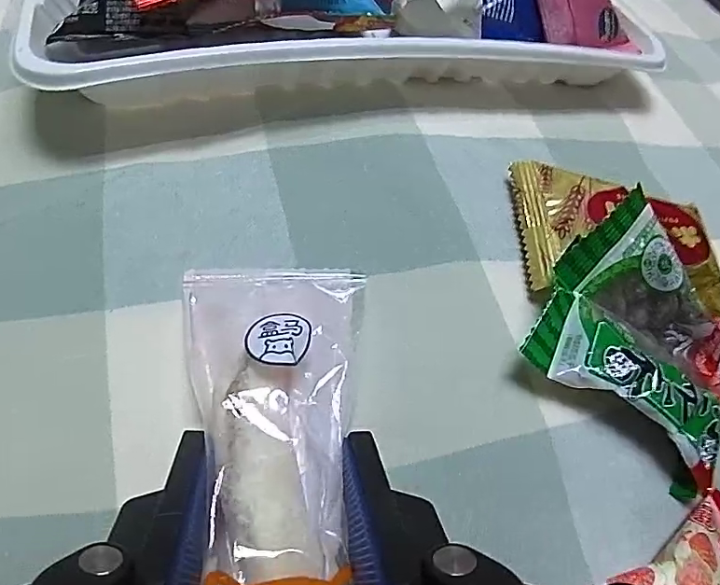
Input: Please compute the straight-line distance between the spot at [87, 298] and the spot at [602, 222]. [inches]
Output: Roughly 5.7 in.
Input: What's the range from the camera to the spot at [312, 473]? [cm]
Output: Roughly 12.1 cm.
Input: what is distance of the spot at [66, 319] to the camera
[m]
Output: Roughly 0.137 m.
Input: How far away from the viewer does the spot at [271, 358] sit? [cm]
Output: Roughly 13.3 cm.
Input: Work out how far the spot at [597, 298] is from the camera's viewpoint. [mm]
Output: Roughly 150 mm.
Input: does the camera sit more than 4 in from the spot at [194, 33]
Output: Yes.
